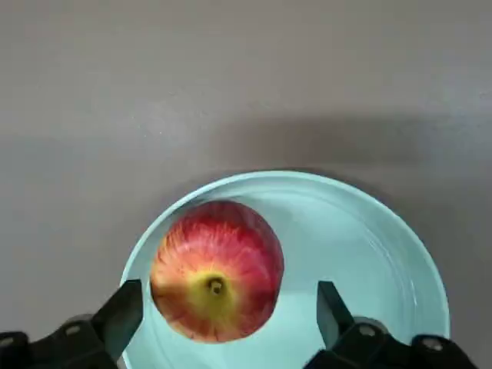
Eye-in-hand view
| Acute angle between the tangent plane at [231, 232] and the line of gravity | 38° |
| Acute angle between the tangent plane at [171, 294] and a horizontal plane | 6° |
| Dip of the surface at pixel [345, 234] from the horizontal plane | 8° |
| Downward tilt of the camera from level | 80° |
